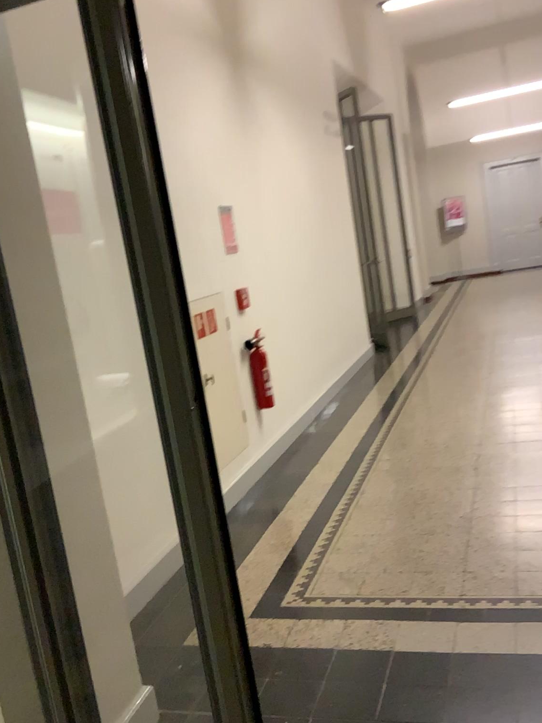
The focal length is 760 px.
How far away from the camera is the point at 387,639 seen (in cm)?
271

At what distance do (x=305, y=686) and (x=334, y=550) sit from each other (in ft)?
3.57

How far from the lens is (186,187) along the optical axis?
437 cm

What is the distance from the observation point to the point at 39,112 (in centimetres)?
157

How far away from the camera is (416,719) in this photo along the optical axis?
225 centimetres

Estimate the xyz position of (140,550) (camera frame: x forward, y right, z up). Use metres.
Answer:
(3.33, -0.57, -0.83)

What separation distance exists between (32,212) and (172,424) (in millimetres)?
543

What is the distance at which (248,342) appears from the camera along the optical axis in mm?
4916

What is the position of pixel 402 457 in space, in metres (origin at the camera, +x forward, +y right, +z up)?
(4.77, 0.81, -0.59)

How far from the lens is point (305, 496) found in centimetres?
434

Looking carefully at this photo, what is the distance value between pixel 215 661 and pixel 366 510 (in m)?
2.27

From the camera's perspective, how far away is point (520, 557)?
10.5 ft

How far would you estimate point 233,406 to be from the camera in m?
4.70

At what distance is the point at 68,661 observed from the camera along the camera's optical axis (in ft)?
5.06

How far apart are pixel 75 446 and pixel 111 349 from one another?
0.23 m

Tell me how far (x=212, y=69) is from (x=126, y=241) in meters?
3.63

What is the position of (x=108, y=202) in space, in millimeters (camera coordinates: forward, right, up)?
(1628, -350, 342)
